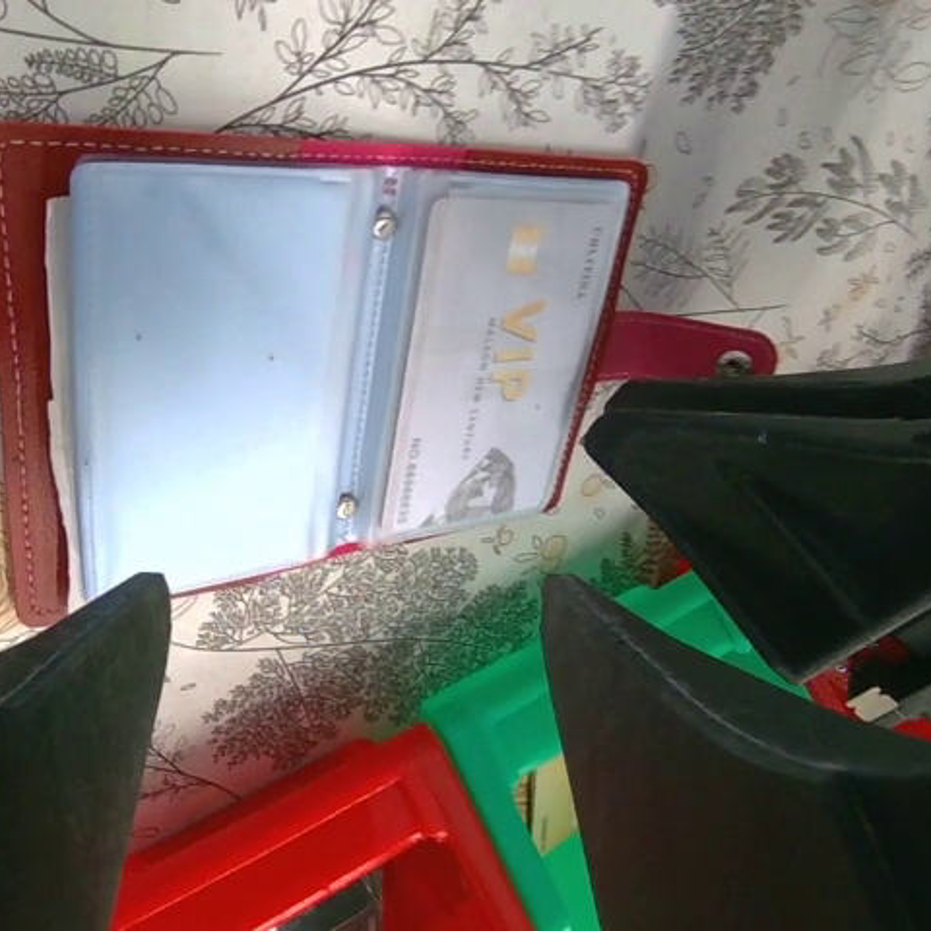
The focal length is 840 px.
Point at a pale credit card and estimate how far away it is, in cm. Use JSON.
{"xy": [518, 253], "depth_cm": 19.9}
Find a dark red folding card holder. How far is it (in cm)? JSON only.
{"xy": [648, 348], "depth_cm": 24.9}
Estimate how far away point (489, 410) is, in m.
0.217
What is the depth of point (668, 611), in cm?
27.1
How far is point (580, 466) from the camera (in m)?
0.265
